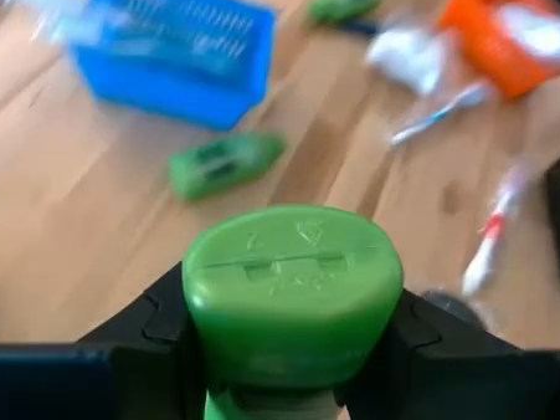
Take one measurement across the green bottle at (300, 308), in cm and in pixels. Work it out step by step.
True size ≈ 3.5 cm
Edges: (196, 327), (401, 290)
Size in the image = √((401 − 196)² + (327 − 290)²) = 208 px
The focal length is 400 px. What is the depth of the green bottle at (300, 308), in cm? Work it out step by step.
Depth = focal length × true size ÷ size in the image = 400 × 3.5 ÷ 208 = 6.7 cm
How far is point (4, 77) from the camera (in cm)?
33.9
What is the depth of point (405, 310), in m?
0.07
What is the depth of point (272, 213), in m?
0.08
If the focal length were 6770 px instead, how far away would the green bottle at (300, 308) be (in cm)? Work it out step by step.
Depth = focal length × true size ÷ size in the image = 6770 × 3.5 ÷ 208 = 113.9 cm
